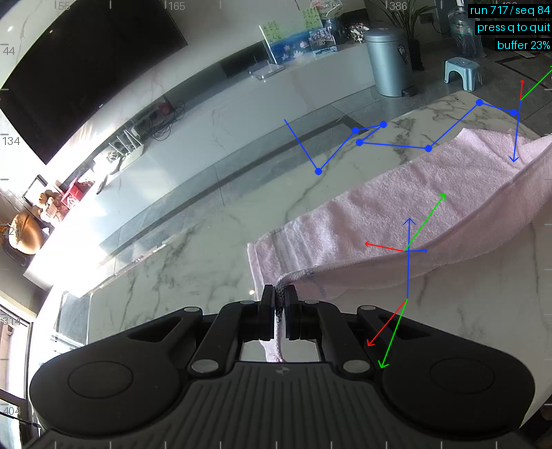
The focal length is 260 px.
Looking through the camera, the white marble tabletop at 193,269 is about 43 centimetres away.
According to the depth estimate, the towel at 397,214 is 32 centimetres from the camera.
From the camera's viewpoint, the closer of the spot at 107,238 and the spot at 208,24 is the spot at 208,24.
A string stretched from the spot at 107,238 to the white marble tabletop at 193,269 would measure 146 centimetres.
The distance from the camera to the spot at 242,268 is 39 centimetres.
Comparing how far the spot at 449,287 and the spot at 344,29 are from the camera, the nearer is the spot at 449,287.
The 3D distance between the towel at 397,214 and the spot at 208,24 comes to 142 centimetres.
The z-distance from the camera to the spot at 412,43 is 118 centimetres.
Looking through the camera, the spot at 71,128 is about 104 centimetres away.
